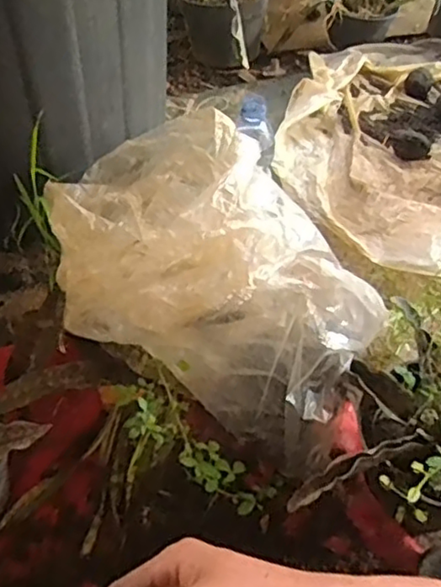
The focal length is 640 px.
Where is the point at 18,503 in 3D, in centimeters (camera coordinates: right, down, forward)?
(-20.1, 20.3, 70.4)

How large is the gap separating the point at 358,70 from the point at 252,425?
80.7cm

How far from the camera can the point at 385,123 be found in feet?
3.636

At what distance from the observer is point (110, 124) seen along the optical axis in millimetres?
730

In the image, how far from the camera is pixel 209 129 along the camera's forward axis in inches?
25.65

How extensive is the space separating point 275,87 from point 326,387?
0.739 metres

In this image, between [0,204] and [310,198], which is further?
[310,198]

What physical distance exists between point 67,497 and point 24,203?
304 millimetres

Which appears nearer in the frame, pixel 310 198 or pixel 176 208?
pixel 176 208

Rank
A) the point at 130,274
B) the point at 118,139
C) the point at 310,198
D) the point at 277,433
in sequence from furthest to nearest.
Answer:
1. the point at 310,198
2. the point at 118,139
3. the point at 277,433
4. the point at 130,274

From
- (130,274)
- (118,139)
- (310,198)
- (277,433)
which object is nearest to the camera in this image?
(130,274)

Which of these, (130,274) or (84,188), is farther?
(84,188)

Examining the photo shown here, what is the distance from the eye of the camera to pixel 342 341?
0.613 meters

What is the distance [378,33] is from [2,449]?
3.389 ft

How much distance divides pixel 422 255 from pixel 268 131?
0.253 metres

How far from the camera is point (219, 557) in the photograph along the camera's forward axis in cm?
36.9

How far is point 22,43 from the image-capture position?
593mm

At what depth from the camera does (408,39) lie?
1.338 metres

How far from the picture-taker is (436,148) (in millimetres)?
1066

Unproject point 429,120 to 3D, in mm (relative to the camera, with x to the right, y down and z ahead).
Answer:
(371, -309, 1083)

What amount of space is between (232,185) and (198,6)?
0.737 metres

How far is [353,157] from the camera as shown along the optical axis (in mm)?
1036

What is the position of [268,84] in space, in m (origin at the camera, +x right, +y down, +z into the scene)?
(0.094, -0.412, 1.200)
